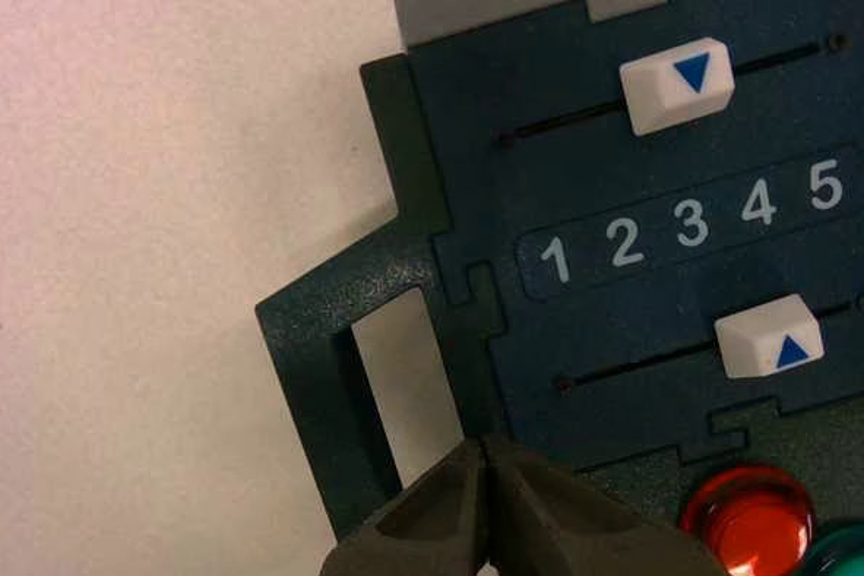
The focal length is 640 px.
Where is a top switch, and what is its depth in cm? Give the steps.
Position in the image: (677, 81)
Endpoints: (667, 50), (690, 120)
Size in pixels = √((690 − 667)² + (120 − 50)²) = 74 px
Physical size ≈ 1.4 cm
Depth = focal length × physical size / size in pixels = 640 × 1.4 / 74 = 12.1 cm
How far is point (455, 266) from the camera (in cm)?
13.7
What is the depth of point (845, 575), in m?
0.152
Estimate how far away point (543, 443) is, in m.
0.149
